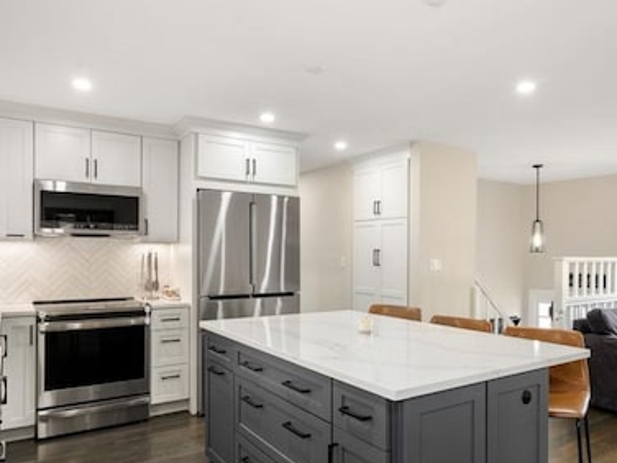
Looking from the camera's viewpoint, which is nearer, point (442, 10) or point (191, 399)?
point (442, 10)

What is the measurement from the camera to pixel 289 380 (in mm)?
2124

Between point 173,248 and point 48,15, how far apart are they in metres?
2.58

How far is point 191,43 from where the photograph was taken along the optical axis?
2.81 m

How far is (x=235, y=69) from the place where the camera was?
3.18m

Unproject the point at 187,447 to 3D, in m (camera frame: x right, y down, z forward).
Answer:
(-0.85, 1.54, 3.52)

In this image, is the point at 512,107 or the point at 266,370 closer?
the point at 266,370

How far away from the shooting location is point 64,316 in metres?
3.80

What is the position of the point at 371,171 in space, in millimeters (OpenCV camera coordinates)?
(749, -691, 5646)

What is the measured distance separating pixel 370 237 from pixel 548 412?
3.69 m

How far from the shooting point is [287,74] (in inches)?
127

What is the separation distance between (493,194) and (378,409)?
6930 millimetres

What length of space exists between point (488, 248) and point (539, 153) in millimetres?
2446

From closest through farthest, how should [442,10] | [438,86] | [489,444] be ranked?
[489,444]
[442,10]
[438,86]

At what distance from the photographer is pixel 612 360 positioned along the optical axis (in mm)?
3938

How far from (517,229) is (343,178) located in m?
3.60

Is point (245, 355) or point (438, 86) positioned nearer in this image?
point (245, 355)

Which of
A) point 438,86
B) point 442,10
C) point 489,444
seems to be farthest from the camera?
point 438,86

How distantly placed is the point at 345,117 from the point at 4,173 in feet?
9.03

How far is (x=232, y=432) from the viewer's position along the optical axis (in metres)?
2.72

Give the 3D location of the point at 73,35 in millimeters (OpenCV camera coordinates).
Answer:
(-1254, -1051, 2748)

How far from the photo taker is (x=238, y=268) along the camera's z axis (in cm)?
440

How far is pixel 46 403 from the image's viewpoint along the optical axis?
3762 millimetres
